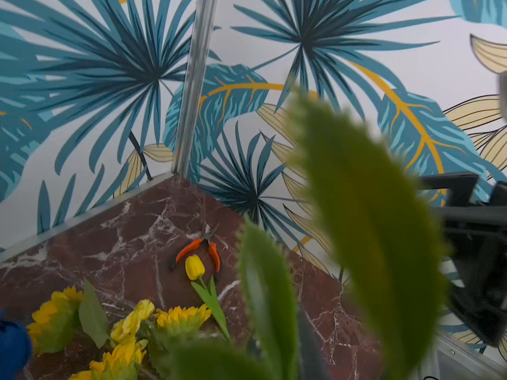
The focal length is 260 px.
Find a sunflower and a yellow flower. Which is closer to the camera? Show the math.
Sunflower: pixel (51, 331), depth ≈ 33.9 cm
Yellow flower: pixel (125, 327), depth ≈ 37.4 cm
Depths: 33.9 < 37.4
Answer: sunflower
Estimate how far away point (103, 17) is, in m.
0.46
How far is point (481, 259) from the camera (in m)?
0.14
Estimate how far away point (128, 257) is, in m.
0.53
